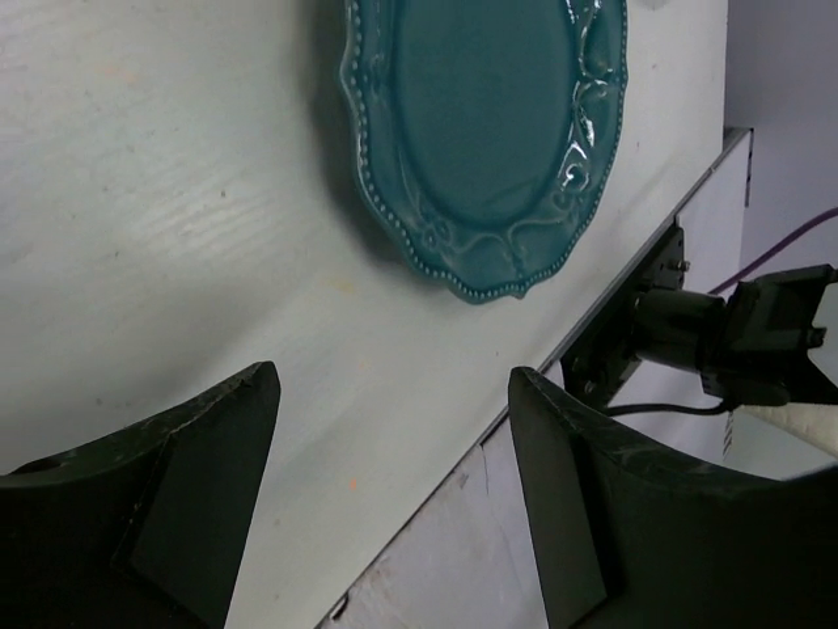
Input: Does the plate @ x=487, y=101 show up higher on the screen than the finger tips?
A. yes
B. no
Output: A
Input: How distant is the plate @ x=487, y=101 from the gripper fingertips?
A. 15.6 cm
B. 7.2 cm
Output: A
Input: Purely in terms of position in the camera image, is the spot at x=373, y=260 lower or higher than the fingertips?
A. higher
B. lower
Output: A
